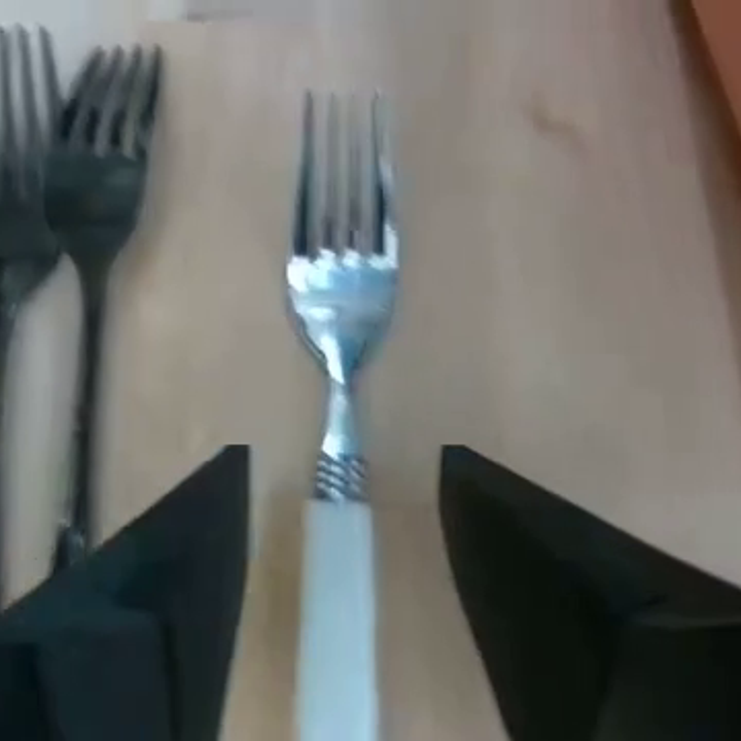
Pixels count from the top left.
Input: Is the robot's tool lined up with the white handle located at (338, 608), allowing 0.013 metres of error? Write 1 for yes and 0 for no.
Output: 0
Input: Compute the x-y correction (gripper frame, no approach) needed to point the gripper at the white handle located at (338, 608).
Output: 0.002 metres left and 0.030 metres down
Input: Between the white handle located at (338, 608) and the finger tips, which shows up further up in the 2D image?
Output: the finger tips
